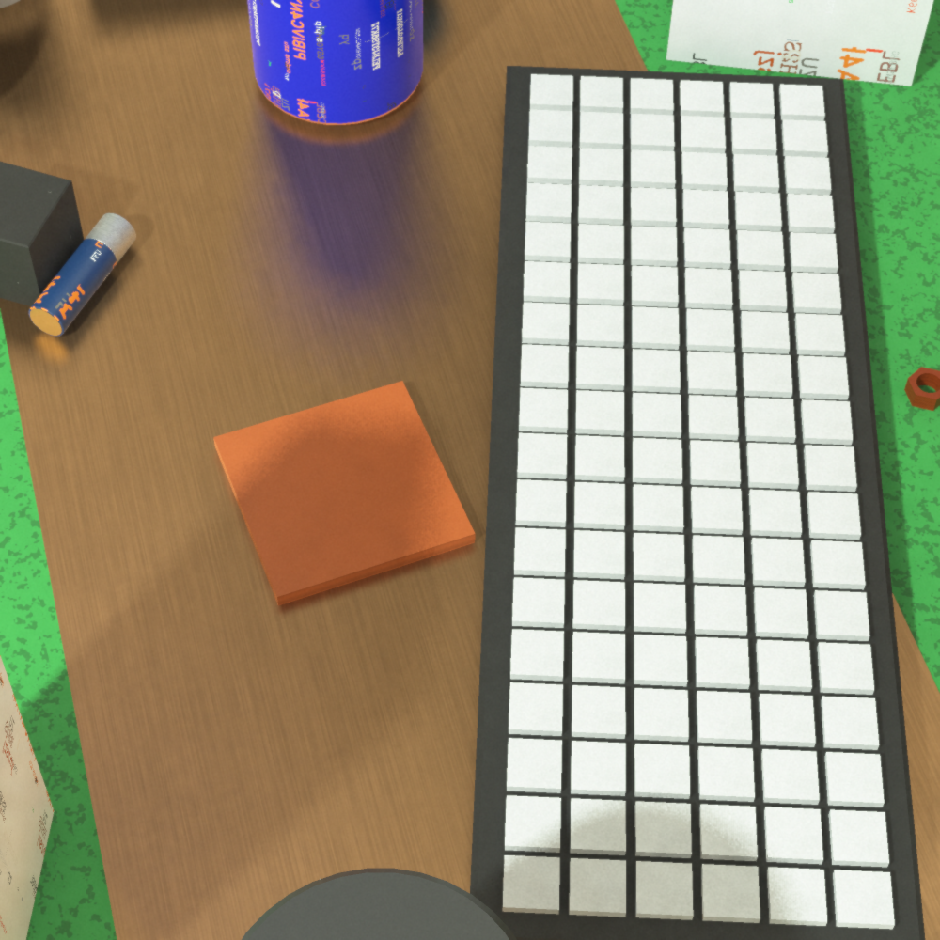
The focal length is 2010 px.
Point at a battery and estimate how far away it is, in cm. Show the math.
Pixel: (82, 274)
Endpoints: (40, 328), (125, 219)
Size in pixels = √((125 − 40)² + (328 − 219)²) = 138 px
True size ≈ 5.2 cm
Distance = focal length × true size ÷ size in pixels = 2010 × 5.2 ÷ 138 = 75.7 cm
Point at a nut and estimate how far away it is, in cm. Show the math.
Pixel: (919, 395)
Endpoints: (922, 367), (922, 407)
Size in pixels = 407 − 367 = 40 px
True size ≈ 1.5 cm
Distance = focal length × true size ÷ size in pixels = 2010 × 1.5 ÷ 40 = 75.4 cm
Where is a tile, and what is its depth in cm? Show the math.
Pixel: (342, 492)
Endpoints: (245, 521), (439, 459)
Size in pixels = √((439 − 245)² + (521 − 459)²) = 204 px
True size ≈ 6.8 cm
Distance = focal length × true size ÷ size in pixels = 2010 × 6.8 ÷ 204 = 67.0 cm
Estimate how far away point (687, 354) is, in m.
0.692
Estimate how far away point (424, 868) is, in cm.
59.6
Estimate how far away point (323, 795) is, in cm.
61.0
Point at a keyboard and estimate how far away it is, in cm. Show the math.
Pixel: (686, 526)
Endpoints: (487, 502), (883, 502)
Size in pixels = 883 − 487 = 396 px
True size ≈ 12.9 cm
Distance = focal length × true size ÷ size in pixels = 2010 × 12.9 ÷ 396 = 65.5 cm
